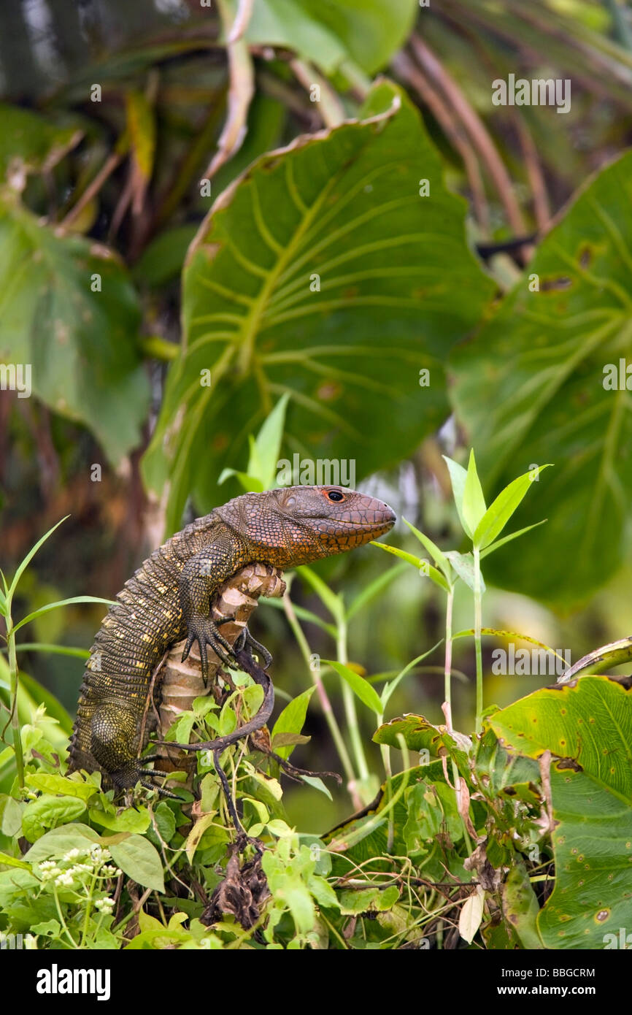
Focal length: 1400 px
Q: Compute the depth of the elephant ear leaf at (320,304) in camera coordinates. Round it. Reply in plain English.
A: Somewhere near 108 cm.
